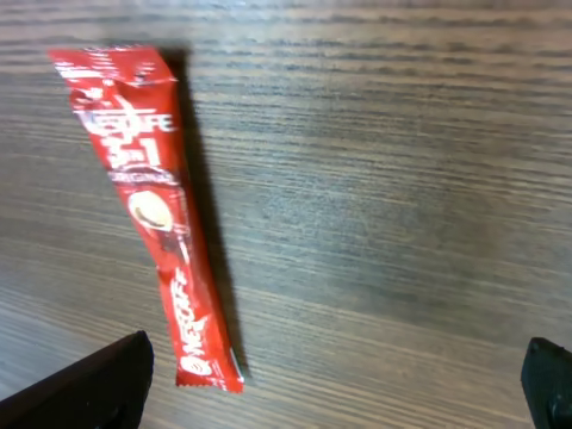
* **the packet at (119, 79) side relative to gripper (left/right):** Left.
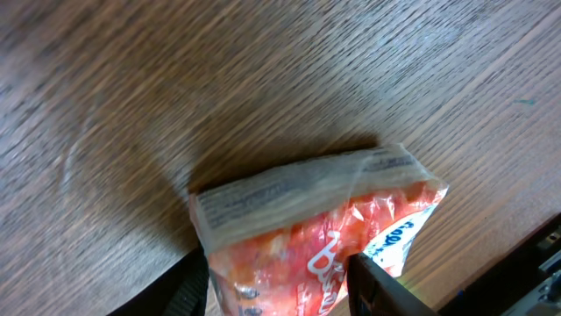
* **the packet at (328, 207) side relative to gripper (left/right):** Right.
